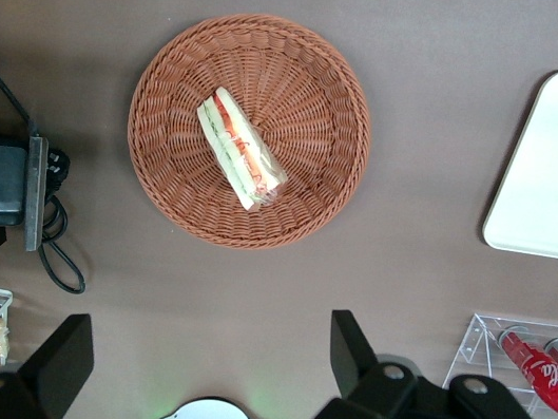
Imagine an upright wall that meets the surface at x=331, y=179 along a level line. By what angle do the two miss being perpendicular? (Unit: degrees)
58°
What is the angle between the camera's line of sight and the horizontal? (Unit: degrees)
65°
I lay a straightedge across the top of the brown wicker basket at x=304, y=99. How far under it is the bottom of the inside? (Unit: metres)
0.041 metres
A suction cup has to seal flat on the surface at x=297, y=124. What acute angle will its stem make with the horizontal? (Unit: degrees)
84°
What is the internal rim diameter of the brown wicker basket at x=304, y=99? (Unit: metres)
0.275 metres
